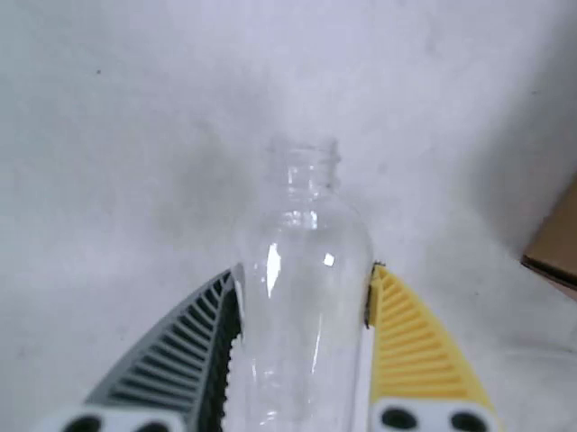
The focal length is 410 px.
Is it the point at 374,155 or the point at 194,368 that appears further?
the point at 374,155

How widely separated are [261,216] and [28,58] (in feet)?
0.305

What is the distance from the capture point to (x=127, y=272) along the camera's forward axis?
14.4 centimetres

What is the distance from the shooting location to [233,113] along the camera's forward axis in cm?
13.9

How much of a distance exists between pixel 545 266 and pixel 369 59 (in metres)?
0.094

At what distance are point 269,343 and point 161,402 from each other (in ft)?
0.207

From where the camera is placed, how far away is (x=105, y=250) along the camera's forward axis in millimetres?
142

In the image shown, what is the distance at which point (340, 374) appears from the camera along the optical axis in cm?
14.2

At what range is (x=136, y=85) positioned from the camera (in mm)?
137

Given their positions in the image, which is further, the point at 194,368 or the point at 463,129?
the point at 463,129

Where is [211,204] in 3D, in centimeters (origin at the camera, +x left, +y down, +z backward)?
(2.7, -0.4, -14.2)

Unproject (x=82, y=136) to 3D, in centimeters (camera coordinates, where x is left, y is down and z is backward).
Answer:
(7.0, -2.7, -13.8)

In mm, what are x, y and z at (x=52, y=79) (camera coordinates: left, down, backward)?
(79, -46, -136)

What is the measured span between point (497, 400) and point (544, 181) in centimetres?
8.4

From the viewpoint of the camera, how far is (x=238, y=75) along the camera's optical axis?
0.138 m

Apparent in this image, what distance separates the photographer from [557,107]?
14.5 centimetres

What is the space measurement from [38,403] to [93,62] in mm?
122

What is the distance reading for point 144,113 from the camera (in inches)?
5.43

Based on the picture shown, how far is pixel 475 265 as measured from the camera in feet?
0.491

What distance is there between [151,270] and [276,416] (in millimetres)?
67

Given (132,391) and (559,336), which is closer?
(132,391)
